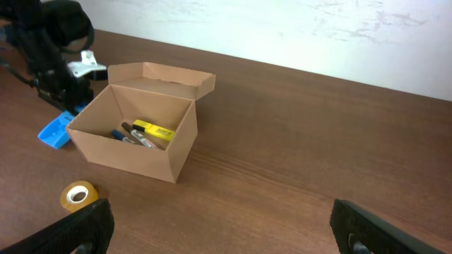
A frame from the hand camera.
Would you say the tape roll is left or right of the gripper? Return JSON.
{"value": "left"}
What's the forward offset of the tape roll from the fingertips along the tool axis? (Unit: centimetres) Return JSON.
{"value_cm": 25.1}
